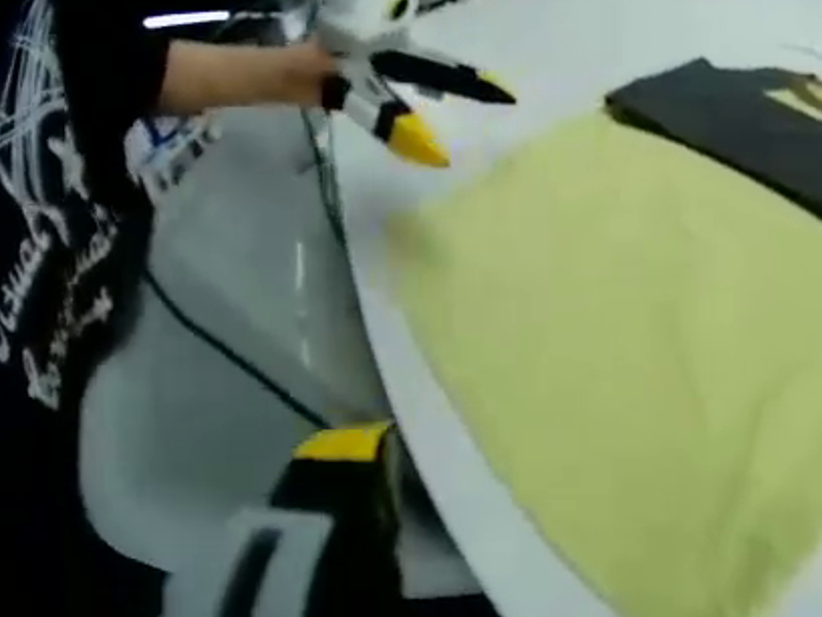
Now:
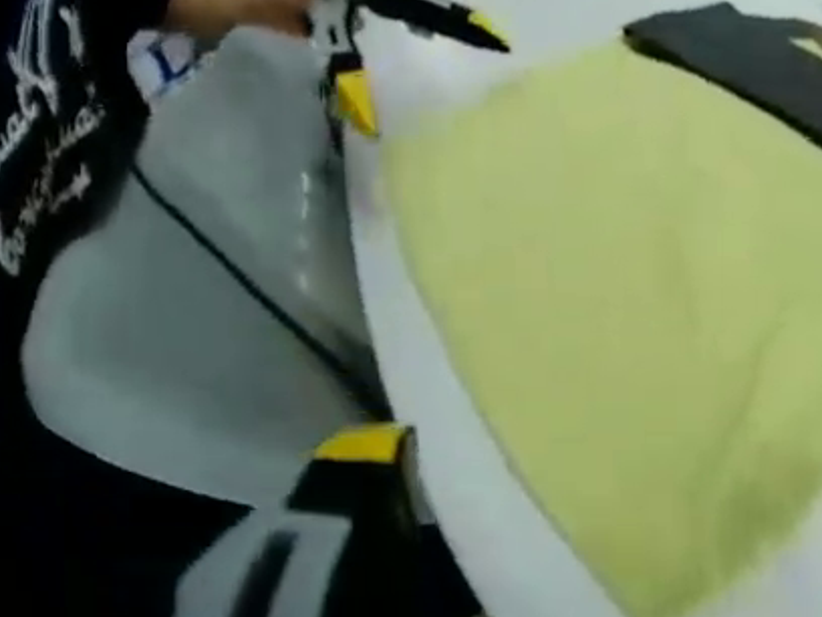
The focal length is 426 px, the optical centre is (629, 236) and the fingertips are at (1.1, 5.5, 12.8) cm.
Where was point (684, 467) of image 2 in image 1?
[696, 524]
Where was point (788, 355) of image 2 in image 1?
[784, 419]
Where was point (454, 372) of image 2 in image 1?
[475, 447]
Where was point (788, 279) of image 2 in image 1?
[779, 346]
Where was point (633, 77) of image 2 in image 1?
[617, 148]
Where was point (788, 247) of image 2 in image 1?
[777, 315]
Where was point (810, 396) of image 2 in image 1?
[806, 454]
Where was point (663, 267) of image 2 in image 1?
[663, 344]
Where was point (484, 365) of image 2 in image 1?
[504, 442]
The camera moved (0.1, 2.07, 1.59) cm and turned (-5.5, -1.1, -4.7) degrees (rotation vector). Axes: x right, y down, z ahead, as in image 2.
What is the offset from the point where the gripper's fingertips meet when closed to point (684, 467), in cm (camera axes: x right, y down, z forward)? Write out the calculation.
Same point in image 1: (696, 524)
Lens distortion: too large to triangulate
Depth ≈ 13.1 cm
Right of the camera ≈ 1.9 cm
Down from the camera ≈ 8.0 cm
From the fingertips = (right, down, depth) − fingertips = (1.9, 8.0, 13.1) − (1.1, 5.5, 12.8) = (0.8, 2.5, 0.3) cm
Between the fingers? no
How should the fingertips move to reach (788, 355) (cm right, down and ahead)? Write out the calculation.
Same point in image 1: (784, 419)
Lens distortion: too large to triangulate
Depth ≈ 15.2 cm
Right of the camera ≈ 6.2 cm
Down from the camera ≈ 4.6 cm
From the fingertips = (right, down, depth) − fingertips = (6.2, 4.6, 15.2) − (1.1, 5.5, 12.8) = (5.1, -0.9, 2.4) cm
Between the fingers? no
